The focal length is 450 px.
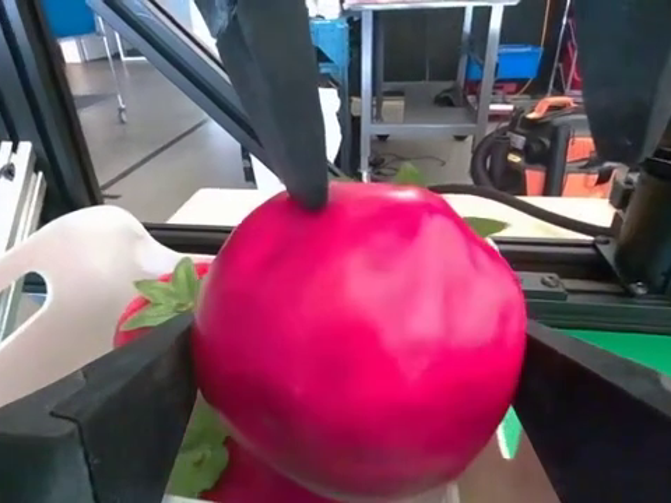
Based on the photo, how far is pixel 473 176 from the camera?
177.5 cm

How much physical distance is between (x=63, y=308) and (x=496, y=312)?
198 millimetres

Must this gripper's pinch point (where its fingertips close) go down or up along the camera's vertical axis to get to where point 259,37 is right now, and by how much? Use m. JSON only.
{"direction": "up", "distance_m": 0.054}

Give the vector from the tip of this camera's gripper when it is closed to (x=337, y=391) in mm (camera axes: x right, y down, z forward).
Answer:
(-4, 4, -34)

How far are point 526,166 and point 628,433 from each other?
173.8cm

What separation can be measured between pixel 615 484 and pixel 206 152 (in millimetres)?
3343

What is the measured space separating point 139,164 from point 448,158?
78.19 inches

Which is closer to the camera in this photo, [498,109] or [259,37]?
[259,37]

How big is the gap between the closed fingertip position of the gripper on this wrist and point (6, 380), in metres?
0.157

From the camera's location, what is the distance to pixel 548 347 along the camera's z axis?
3.54 inches

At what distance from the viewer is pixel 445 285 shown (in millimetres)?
82

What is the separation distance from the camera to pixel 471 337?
3.18 inches

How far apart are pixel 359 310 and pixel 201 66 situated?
186 millimetres

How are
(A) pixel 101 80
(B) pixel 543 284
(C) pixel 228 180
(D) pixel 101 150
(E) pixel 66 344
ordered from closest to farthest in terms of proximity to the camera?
1. (E) pixel 66 344
2. (B) pixel 543 284
3. (C) pixel 228 180
4. (D) pixel 101 150
5. (A) pixel 101 80

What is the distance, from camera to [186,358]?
0.297 feet

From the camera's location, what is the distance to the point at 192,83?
223 mm

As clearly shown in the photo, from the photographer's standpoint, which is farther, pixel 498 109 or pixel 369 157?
pixel 498 109

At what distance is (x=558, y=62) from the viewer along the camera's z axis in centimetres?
350.4

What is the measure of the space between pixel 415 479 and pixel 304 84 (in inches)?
2.88

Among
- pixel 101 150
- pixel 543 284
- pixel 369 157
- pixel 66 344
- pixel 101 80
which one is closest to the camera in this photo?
pixel 66 344

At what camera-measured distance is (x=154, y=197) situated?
2.526 m

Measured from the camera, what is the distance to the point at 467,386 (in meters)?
0.080

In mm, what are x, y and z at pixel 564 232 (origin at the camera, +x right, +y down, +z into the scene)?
(173, -14, 354)

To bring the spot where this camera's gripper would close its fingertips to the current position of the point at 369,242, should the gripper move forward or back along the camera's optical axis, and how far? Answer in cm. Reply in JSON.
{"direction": "back", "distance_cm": 2.7}

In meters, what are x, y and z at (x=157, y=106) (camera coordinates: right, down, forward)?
(-1.600, -1.297, 3.991)

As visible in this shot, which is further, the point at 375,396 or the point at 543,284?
the point at 543,284

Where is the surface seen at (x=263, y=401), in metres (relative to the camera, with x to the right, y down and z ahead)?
(-0.013, 0.027, 0.080)
